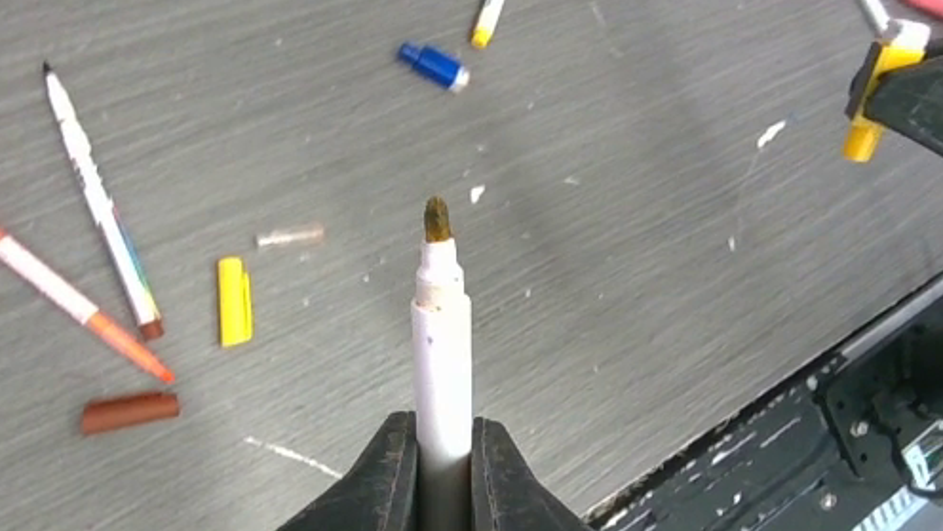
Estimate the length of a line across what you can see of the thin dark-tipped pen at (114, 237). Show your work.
Actual span ≈ 13.3 cm
Edges: (44, 66), (155, 335)
Apparent span = √((155 - 44)² + (335 - 66)²) = 291 px
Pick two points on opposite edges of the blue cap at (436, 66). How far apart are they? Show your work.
Actual span ≈ 4.0 cm
Edges: (400, 48), (466, 81)
Apparent span = √((466 - 400)² + (81 - 48)²) = 74 px
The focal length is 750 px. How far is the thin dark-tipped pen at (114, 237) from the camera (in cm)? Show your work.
Depth = focal length × actual span / apparent span = 750 × 13.3 / 291 = 34.3 cm
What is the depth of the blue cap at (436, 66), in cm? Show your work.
Depth = focal length × actual span / apparent span = 750 × 4.0 / 74 = 40.5 cm
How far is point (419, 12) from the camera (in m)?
0.42
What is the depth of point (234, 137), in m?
0.37
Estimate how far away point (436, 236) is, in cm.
10.8
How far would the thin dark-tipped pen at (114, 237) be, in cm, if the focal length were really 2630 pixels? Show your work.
Depth = focal length × actual span / apparent span = 2630 × 13.3 / 291 = 120.2 cm
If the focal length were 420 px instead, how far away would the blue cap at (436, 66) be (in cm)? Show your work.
Depth = focal length × actual span / apparent span = 420 × 4.0 / 74 = 22.7 cm
